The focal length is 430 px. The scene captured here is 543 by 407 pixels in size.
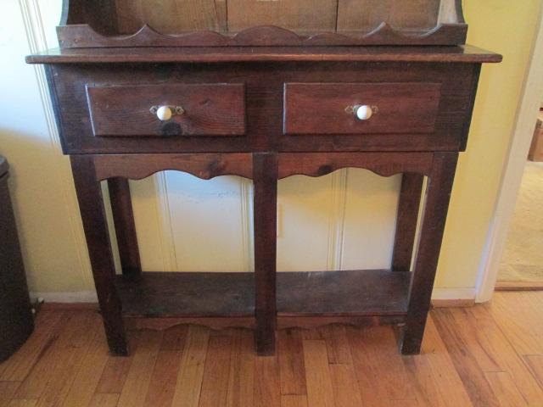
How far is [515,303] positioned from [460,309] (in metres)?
0.20

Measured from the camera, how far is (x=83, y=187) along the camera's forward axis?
100 centimetres

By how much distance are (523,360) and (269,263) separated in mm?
829

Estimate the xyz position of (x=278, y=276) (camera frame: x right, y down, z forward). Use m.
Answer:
(0.02, 0.24, 1.40)

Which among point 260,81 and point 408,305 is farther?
point 408,305

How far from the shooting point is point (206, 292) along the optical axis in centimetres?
131

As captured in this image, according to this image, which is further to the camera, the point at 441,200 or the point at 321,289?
the point at 321,289

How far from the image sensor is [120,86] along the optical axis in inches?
34.9

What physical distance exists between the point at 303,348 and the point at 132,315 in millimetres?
511

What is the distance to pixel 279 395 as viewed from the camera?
3.75 feet

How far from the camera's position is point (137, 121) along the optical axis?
2.99 feet

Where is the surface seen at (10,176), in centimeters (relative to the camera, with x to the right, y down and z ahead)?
(-79, -8, 129)

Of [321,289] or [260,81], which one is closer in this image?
[260,81]

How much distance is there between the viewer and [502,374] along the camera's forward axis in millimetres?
1217

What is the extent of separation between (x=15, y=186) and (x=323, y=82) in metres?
0.99

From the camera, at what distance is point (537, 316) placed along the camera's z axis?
1.43m

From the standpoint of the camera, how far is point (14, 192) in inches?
51.4

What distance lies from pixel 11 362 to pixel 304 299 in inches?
34.5

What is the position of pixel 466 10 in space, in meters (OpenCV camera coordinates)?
(0.50, -0.50, 1.11)

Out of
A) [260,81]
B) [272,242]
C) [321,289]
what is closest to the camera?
[260,81]

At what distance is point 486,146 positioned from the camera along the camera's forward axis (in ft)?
4.14

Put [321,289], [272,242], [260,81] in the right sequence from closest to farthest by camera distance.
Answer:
[260,81]
[272,242]
[321,289]

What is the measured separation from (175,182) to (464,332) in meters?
1.03
